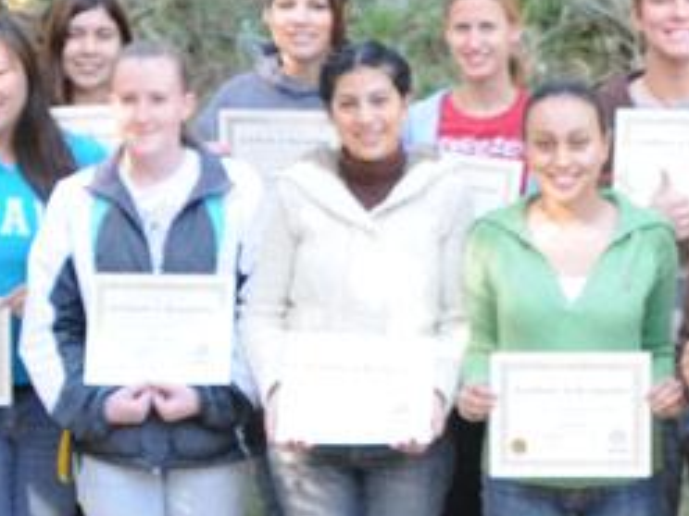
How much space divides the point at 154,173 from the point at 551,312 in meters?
1.15

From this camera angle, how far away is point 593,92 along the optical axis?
4.92 meters

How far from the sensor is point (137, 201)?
5247mm

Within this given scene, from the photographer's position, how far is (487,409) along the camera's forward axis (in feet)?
15.3

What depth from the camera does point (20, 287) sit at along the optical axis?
18.4ft

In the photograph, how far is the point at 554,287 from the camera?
462cm

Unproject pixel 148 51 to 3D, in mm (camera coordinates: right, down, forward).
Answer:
(-450, -480, 5202)

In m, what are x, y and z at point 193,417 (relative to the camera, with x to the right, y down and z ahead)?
(-0.35, 0.38, 5.16)

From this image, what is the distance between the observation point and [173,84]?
519 cm

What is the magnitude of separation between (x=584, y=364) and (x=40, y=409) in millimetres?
1707

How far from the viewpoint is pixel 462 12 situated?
532cm

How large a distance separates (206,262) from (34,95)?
760mm

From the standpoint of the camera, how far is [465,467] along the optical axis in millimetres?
5381

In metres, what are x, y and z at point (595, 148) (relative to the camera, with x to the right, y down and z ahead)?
(0.53, -0.23, 4.62)

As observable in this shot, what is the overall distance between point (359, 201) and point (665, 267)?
2.46 feet

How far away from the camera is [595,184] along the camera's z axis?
470 centimetres

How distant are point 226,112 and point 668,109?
1301 mm
